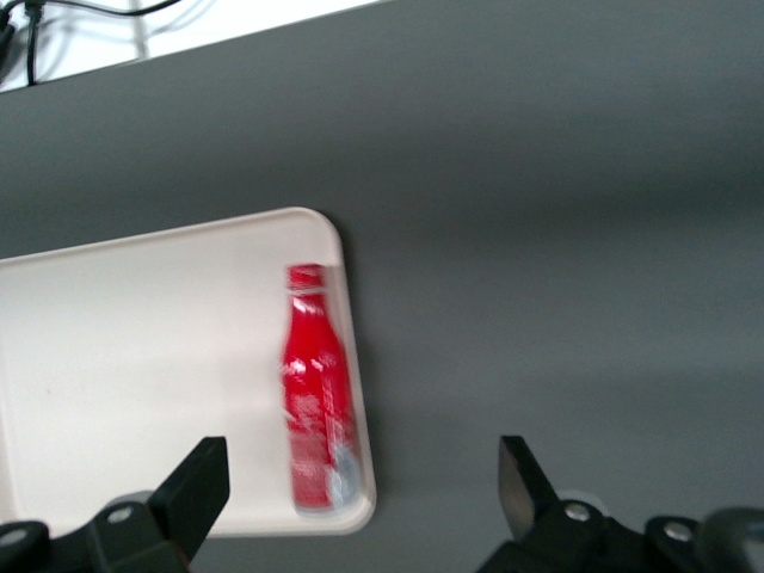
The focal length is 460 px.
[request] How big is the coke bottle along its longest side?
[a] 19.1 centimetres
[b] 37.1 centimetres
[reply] [a]
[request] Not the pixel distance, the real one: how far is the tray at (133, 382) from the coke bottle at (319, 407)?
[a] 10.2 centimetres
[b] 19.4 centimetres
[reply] [b]
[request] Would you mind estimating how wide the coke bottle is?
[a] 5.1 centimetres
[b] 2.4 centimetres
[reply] [a]
